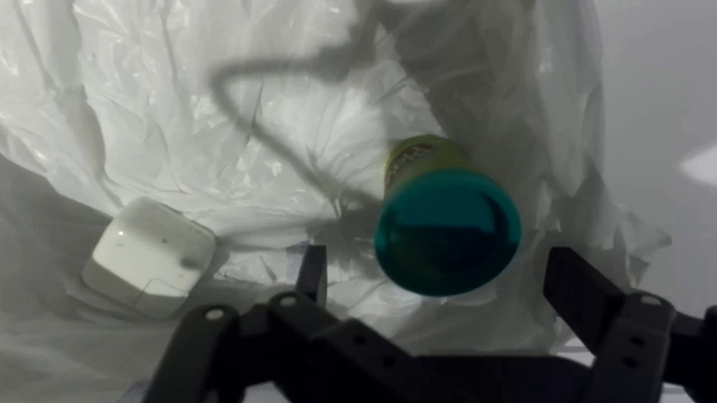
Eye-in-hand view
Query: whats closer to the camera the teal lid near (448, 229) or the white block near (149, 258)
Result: The teal lid.
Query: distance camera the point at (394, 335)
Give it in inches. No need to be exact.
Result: 9 in.
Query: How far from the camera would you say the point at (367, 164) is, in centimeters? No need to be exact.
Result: 19 cm.
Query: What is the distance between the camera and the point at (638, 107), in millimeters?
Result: 178 mm.
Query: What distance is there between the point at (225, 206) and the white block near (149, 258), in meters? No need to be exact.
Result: 0.04 m.
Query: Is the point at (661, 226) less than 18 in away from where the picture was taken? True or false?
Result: True.
